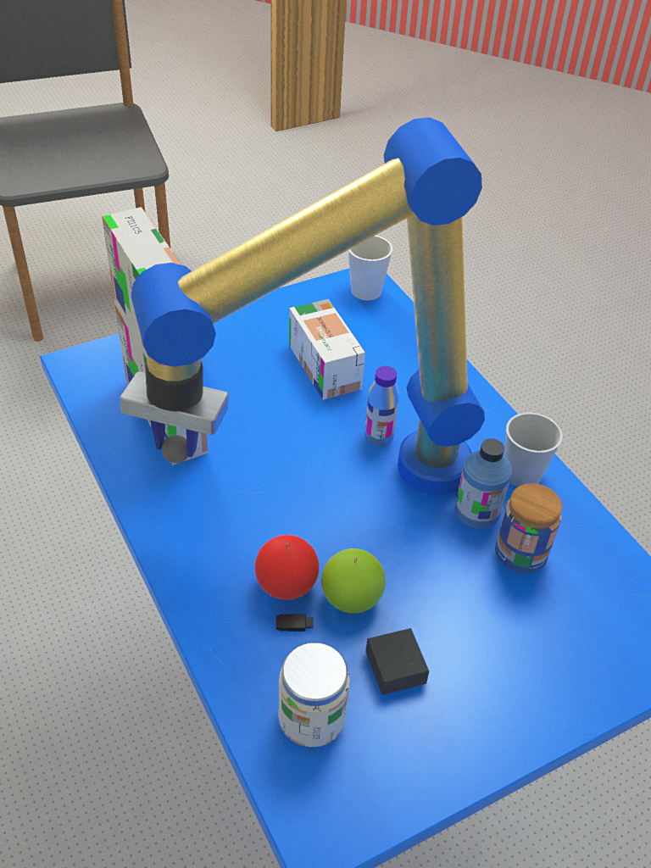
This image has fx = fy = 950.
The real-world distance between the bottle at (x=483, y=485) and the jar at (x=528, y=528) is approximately 9 cm.
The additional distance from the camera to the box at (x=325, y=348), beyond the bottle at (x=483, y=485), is 19 cm.
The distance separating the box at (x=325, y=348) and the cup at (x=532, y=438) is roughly 33 cm.
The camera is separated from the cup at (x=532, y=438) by 135 cm.
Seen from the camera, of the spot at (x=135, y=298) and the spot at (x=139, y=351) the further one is the spot at (x=139, y=351).
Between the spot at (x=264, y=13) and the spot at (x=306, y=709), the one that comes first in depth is the spot at (x=306, y=709).
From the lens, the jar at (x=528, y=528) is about 118 cm away.
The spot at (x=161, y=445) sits 118 cm from the camera.
